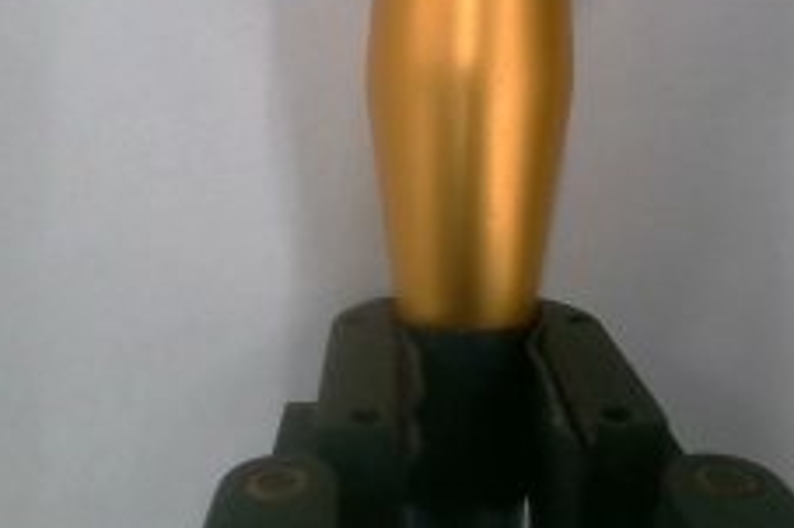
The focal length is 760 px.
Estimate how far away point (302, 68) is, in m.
0.106
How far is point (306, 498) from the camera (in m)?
0.066
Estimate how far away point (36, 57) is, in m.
0.103
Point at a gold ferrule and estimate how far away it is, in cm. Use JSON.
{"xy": [473, 33], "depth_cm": 7.7}
